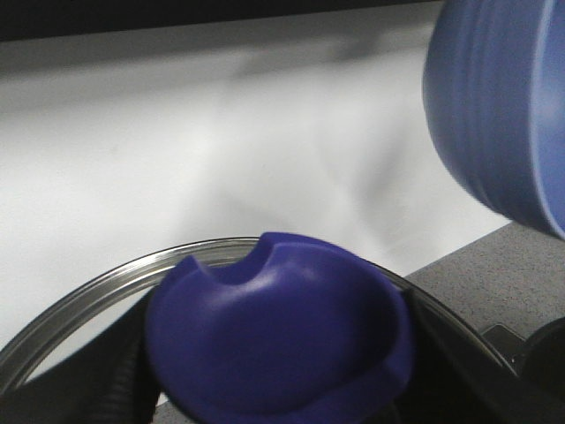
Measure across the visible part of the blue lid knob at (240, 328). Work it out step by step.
True span: about 5.8 cm
Endpoints: (146, 328), (410, 328)
Apparent span = 410 - 146 = 264 px
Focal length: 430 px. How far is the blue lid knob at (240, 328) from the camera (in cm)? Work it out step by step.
Distance from the camera = focal length * true span / apparent span = 430 * 5.8 / 264 = 9.4 cm
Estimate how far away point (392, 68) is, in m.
0.355
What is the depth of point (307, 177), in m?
0.352
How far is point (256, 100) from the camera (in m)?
0.295
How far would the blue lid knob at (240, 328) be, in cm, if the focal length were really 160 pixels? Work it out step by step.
Distance from the camera = focal length * true span / apparent span = 160 * 5.8 / 264 = 3.5 cm
